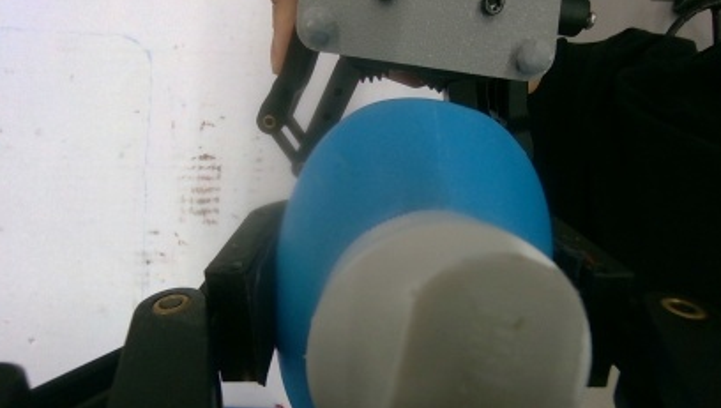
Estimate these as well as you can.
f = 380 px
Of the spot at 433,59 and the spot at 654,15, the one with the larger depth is the spot at 654,15.
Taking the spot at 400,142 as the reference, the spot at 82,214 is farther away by 0.31m.
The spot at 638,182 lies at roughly 0.38m from the camera.
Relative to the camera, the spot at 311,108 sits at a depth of 0.39m.
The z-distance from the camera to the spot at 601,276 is 0.07m.
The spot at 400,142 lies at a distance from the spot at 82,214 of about 0.43m.
